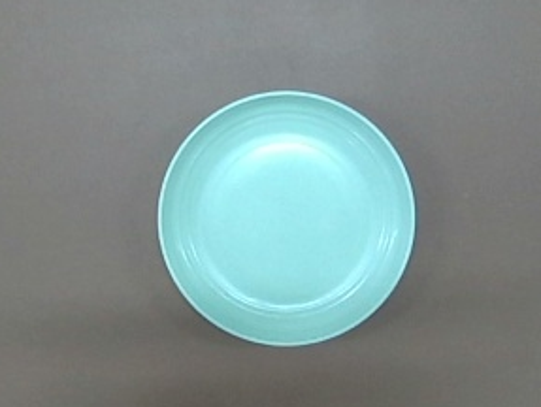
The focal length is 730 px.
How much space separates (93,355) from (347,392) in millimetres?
211

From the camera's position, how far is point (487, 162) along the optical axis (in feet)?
1.922

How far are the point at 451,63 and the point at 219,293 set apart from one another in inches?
10.09

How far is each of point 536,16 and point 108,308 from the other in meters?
0.411

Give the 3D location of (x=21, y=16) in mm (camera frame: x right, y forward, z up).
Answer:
(-196, 570, 148)

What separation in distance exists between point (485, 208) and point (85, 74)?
0.335m

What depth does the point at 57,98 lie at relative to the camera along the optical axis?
0.576 m

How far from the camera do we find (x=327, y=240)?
1.902 feet

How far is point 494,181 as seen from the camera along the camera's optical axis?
0.587 meters

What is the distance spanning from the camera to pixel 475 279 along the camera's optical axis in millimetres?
593

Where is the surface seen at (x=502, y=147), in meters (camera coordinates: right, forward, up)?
(0.183, 0.585, 0.044)

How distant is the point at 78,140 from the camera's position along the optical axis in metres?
0.579

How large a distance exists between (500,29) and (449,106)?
0.233ft

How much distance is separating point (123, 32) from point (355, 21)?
0.182 m

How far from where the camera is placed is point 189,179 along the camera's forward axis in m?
0.564

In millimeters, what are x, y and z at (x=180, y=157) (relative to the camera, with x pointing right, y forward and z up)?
(-69, 557, 35)

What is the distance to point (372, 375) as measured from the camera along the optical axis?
0.597 metres

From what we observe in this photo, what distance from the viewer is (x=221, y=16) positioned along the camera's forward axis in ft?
1.880
